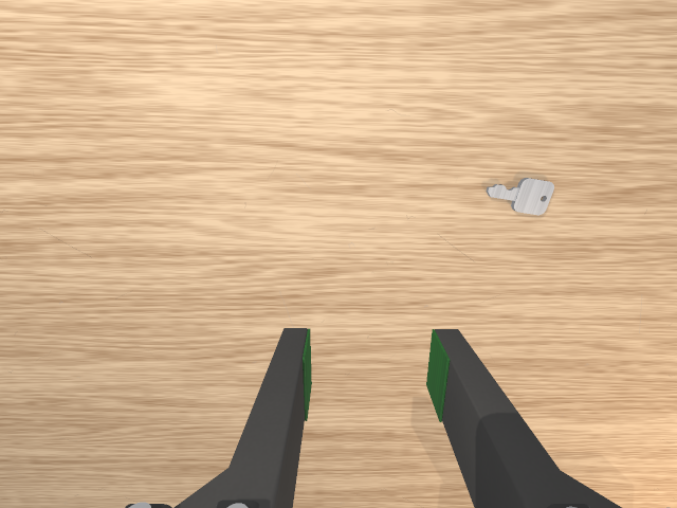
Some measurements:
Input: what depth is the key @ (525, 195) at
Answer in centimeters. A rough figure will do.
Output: Approx. 21 centimeters
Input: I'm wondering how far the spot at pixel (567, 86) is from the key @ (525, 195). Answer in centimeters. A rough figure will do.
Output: Approx. 6 centimeters
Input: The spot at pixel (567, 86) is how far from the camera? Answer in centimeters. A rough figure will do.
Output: Approx. 19 centimeters
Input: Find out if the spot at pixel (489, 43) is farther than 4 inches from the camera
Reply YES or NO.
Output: YES
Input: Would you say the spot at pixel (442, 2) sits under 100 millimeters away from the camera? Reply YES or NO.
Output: NO
